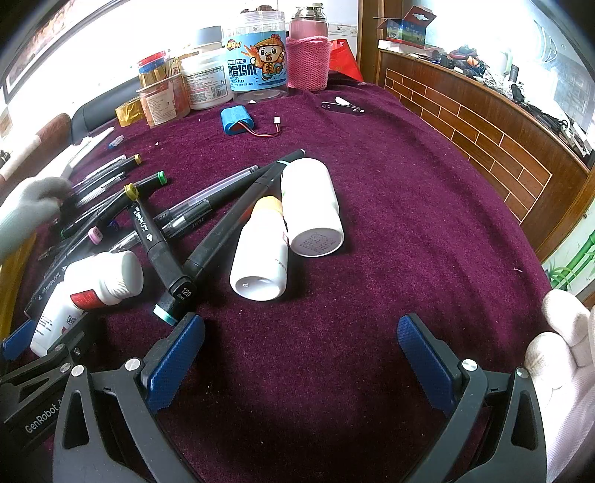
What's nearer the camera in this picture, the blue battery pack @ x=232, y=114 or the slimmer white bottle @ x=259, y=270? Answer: the slimmer white bottle
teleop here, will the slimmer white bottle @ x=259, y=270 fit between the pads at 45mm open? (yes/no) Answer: yes
